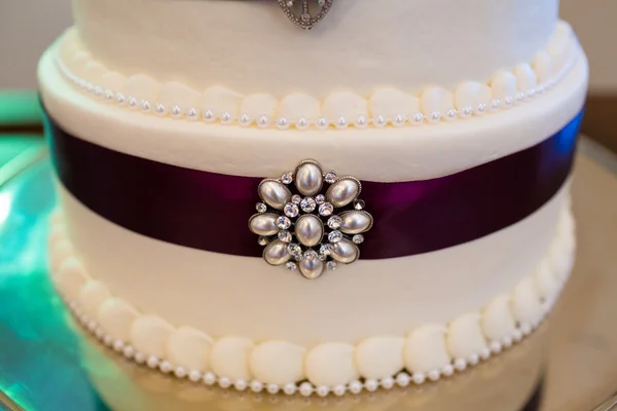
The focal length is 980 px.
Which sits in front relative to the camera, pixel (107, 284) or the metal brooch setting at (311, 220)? The metal brooch setting at (311, 220)
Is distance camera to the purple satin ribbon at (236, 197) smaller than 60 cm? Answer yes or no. Yes
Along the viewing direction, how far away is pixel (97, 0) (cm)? 44.7 cm
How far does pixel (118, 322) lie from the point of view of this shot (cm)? 47.6 cm
